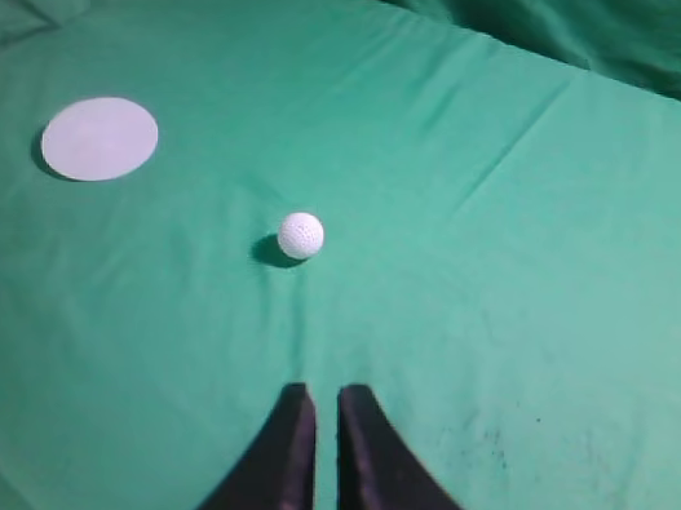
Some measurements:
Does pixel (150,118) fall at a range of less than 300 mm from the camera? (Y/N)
N
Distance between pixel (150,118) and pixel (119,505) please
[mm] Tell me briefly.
Straight-line distance, pixel (150,118) to pixel (119,505): 407 mm.
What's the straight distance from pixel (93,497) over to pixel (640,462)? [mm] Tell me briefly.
The segment joining pixel (93,497) and pixel (640,462) has a length of 362 mm.
